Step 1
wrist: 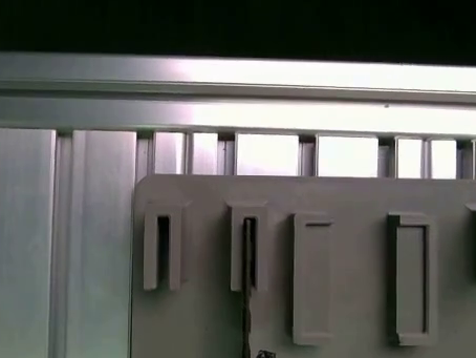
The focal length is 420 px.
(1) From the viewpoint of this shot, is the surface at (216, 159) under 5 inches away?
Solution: no
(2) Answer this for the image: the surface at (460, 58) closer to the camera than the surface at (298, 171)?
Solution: no
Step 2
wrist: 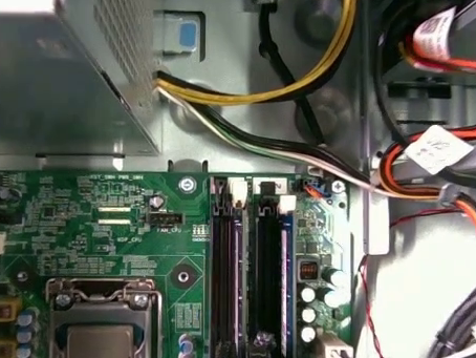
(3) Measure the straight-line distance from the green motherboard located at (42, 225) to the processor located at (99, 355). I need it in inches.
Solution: Somewhere around 2.6 inches.
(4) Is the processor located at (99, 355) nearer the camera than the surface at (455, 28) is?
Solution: no
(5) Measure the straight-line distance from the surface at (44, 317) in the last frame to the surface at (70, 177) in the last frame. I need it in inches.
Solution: Roughly 2.6 inches.
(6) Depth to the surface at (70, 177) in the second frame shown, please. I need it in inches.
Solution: Close to 7.6 inches.
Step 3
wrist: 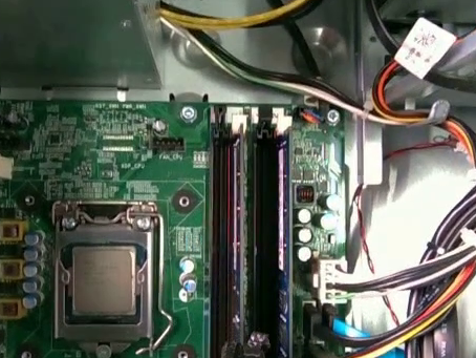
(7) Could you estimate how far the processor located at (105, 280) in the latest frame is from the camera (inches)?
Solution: Somewhere near 7.5 inches.
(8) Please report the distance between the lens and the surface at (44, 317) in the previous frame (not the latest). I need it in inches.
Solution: About 7.3 inches from the camera.
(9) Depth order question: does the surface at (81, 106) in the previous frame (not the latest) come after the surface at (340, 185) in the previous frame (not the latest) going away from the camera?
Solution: no
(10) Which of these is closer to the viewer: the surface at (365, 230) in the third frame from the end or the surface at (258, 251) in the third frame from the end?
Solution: Going with the surface at (258, 251) in the third frame from the end.
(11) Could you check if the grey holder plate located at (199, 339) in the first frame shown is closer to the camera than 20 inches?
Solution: yes
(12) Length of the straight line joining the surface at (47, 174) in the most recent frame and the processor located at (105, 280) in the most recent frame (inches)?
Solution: The distance is about 2.3 inches.
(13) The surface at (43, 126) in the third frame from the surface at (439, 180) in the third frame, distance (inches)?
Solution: My estimate is 8.3 inches.
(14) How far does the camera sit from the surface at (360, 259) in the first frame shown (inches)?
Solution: Depth: 7.8 inches.
